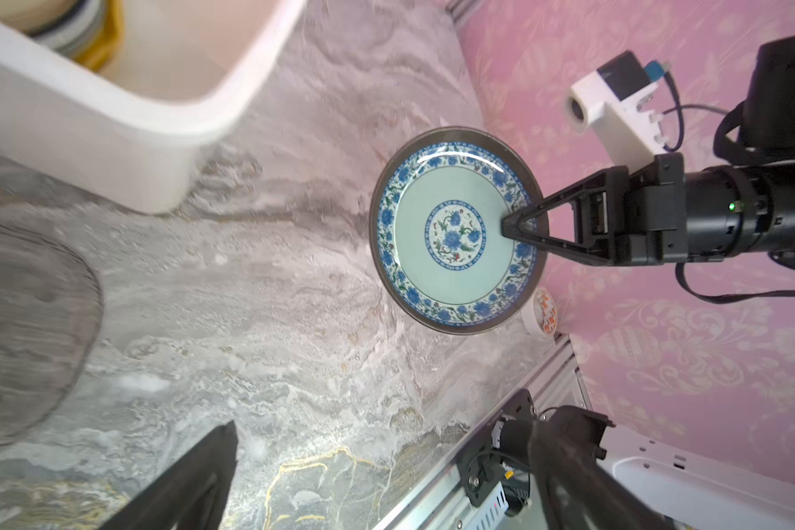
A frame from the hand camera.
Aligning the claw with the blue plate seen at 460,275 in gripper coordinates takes 0.065 m to the right and 0.030 m down.
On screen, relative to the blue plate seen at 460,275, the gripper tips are lower.
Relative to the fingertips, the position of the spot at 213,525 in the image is lower.
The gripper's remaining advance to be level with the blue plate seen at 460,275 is 0.156 m.
